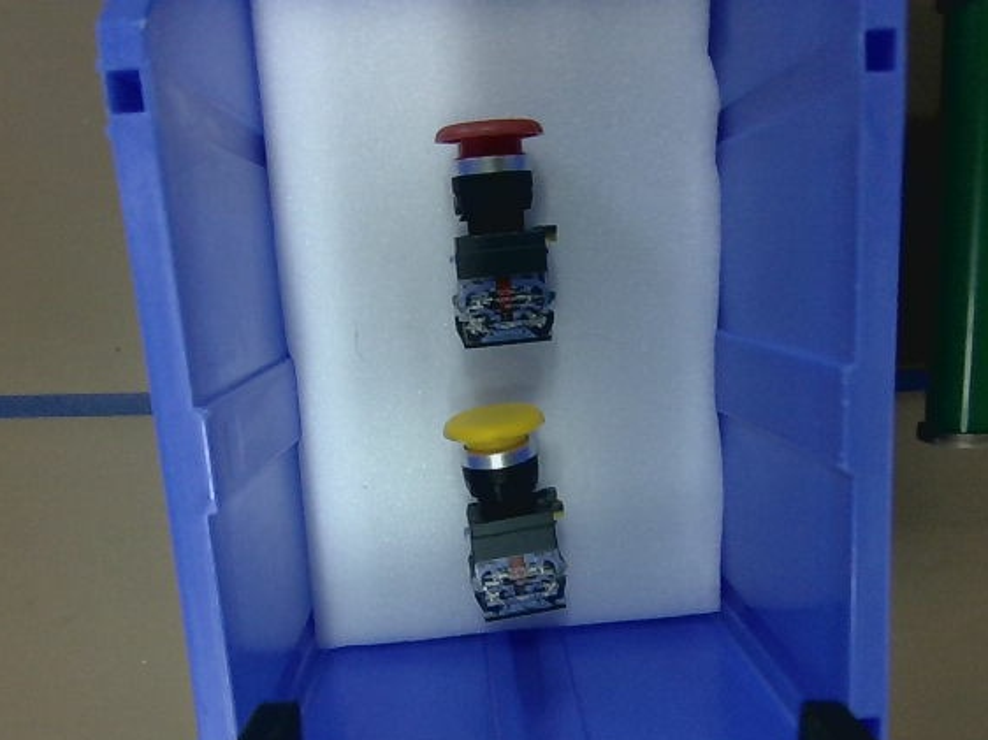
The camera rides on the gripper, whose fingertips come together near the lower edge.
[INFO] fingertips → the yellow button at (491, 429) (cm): 14.9
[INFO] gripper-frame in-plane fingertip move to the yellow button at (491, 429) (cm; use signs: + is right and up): -1.4, 4.0
